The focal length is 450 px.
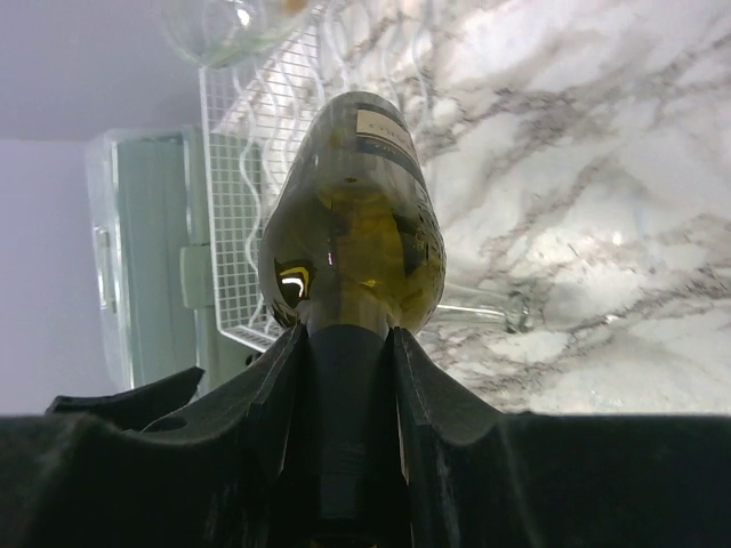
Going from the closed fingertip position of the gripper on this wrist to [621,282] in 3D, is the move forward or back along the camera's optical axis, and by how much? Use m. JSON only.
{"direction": "forward", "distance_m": 0.164}

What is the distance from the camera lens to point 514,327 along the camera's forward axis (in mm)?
385

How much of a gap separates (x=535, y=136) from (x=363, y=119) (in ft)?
0.674

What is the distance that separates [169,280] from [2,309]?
12.83 inches

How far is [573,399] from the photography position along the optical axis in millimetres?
351

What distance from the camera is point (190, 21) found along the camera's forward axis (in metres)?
0.412

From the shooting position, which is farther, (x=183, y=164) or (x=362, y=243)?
(x=183, y=164)

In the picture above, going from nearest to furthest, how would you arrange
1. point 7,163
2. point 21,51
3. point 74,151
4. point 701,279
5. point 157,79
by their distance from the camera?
point 701,279, point 21,51, point 157,79, point 7,163, point 74,151

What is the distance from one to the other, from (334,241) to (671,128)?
0.840ft

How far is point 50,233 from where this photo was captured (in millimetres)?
768

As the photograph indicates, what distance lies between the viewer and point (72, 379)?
2.490ft

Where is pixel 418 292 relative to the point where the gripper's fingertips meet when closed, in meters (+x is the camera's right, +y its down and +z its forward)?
(0.023, -0.014, 0.010)

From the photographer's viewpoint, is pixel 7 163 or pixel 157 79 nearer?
pixel 157 79

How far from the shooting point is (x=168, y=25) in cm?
42.3

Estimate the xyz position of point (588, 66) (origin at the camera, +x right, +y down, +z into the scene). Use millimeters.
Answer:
(156, -150, 315)

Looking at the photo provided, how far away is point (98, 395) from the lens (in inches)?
30.66

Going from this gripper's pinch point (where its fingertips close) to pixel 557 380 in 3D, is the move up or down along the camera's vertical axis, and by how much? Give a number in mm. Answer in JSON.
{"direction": "down", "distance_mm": 64}

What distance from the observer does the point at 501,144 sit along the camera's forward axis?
375 millimetres

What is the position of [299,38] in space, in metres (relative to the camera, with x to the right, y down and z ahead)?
(-0.091, -0.313, 0.582)

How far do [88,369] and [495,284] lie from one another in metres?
0.727

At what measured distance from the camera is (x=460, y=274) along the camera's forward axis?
0.424 metres

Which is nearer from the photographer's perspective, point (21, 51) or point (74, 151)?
point (21, 51)

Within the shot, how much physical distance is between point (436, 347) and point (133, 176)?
0.455 metres

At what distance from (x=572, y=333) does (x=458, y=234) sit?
0.135m

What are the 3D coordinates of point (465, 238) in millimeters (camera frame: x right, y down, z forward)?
(89, -36, 415)

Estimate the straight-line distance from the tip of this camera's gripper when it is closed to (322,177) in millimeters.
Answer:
56

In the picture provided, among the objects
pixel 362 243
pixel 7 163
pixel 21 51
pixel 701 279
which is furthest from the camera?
pixel 7 163
